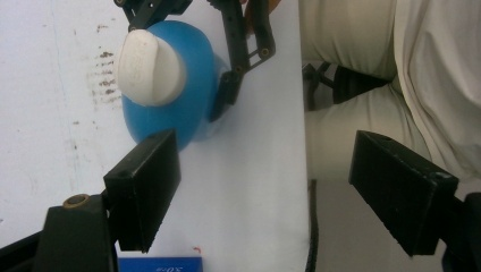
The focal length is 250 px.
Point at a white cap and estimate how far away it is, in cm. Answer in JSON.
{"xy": [149, 68], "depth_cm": 13.3}
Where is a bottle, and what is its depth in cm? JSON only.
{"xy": [167, 66], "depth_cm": 14.1}
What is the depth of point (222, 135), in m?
0.306
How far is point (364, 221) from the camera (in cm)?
96.2
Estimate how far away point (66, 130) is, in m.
0.314
